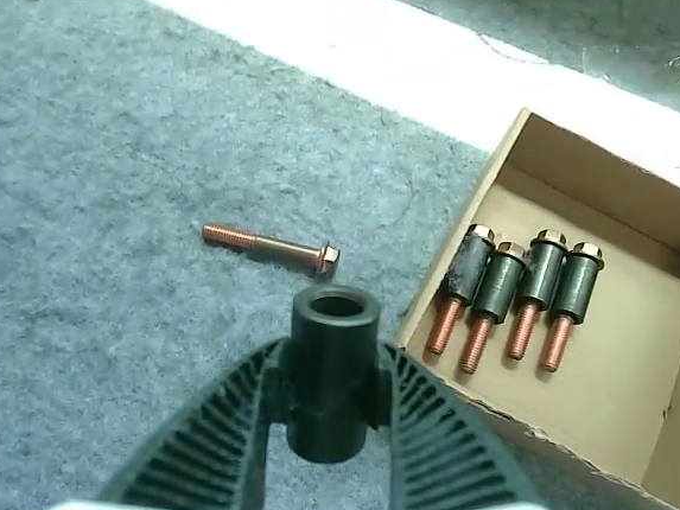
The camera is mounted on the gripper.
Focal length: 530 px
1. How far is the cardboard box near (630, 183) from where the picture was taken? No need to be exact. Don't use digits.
Twenty-nine centimetres
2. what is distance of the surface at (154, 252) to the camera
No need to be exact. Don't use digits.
Twenty-nine centimetres
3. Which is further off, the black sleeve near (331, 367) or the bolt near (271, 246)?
The bolt
